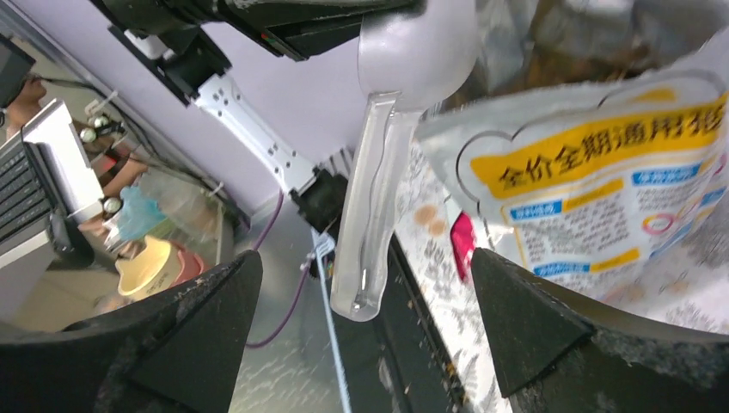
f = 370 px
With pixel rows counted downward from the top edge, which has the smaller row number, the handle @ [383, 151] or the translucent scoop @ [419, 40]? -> The translucent scoop
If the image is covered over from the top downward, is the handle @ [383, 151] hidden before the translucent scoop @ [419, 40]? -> No
